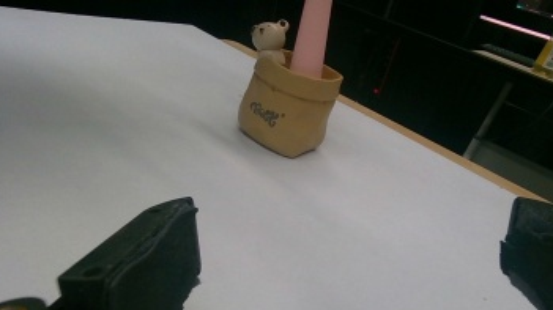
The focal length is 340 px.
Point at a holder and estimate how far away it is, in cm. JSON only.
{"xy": [289, 98], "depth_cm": 28.8}
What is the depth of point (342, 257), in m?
0.225
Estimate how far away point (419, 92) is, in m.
1.761
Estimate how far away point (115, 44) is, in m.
0.443
